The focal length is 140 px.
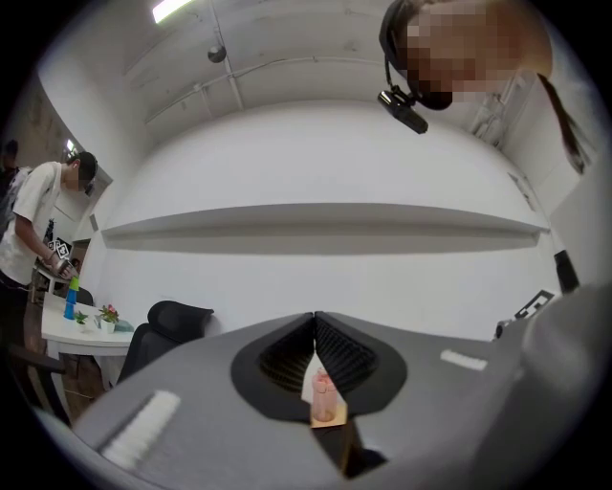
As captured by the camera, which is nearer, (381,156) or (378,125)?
(381,156)

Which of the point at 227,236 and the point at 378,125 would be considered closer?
the point at 227,236

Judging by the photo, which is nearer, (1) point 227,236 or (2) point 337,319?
(2) point 337,319

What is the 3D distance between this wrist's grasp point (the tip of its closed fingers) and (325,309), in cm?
44.2

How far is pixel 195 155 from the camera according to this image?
809 millimetres

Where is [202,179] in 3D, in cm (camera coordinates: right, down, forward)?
(-58.7, -36.0, 65.4)

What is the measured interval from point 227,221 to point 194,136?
1.305 metres

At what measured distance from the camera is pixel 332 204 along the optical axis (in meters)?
0.514

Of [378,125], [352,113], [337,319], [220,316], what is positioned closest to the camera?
[337,319]

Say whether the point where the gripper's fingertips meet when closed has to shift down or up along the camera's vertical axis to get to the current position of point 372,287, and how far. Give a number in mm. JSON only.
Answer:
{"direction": "down", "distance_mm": 116}

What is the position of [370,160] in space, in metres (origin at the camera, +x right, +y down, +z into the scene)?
(0.304, -0.410, 0.612)

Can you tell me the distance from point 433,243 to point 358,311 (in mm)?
494

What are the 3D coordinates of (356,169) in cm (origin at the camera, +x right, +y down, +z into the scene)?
(21.4, -33.1, 58.2)

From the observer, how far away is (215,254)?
624mm

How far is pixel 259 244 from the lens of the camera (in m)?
0.627

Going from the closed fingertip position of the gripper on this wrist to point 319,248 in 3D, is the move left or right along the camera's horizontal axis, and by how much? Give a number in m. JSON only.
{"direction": "right", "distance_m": 0.041}

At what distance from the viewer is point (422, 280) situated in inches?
20.02

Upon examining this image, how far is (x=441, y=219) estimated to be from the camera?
1.785ft

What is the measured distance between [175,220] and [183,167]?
47.4 cm

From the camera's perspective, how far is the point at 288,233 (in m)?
0.639

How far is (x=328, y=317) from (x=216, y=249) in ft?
2.312

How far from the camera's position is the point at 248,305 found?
1.725 feet

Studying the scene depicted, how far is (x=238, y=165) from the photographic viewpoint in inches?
26.23

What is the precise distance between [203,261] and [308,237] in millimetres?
527

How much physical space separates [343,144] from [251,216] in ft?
2.033

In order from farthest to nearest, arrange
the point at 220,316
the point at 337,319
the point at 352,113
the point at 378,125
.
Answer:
the point at 352,113 → the point at 378,125 → the point at 220,316 → the point at 337,319

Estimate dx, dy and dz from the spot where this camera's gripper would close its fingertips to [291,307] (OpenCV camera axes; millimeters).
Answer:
(-72, 186, 406)
